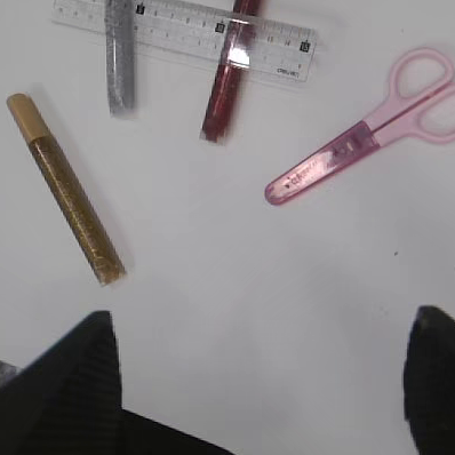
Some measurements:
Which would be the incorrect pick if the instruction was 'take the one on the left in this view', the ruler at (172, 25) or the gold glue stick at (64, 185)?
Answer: The ruler
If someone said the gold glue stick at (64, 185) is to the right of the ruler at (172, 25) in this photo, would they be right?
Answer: No
